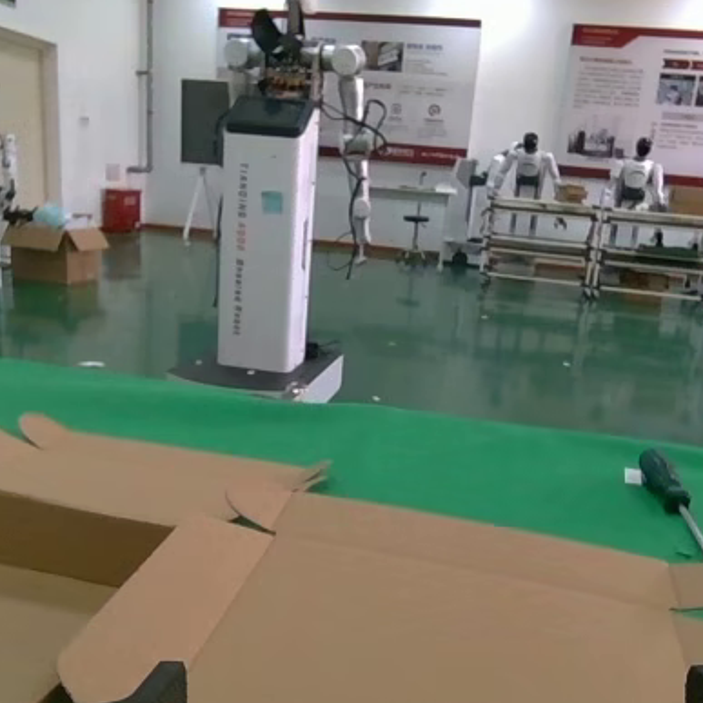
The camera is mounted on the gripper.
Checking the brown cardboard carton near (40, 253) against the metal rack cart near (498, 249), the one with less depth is the brown cardboard carton.
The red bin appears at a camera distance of 6.673 meters.
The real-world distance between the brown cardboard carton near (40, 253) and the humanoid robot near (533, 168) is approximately 4.052 meters.
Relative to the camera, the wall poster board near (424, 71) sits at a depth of 6.364 meters.
